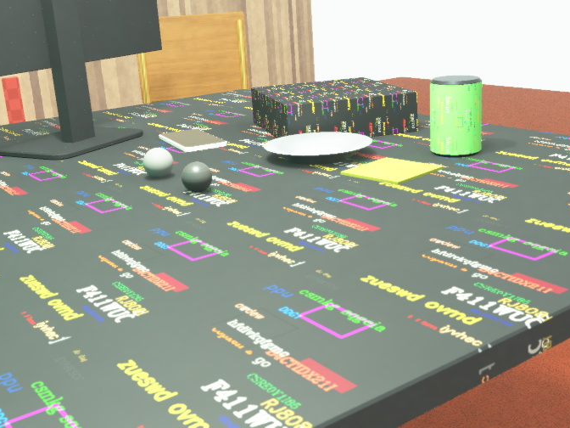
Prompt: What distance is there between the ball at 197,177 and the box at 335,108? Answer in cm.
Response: 35.2 centimeters

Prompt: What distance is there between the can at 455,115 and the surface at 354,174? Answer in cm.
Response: 17.9 centimeters

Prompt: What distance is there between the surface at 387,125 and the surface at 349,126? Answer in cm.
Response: 6.8 centimeters

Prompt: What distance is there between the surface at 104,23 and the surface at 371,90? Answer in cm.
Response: 50.9 centimeters

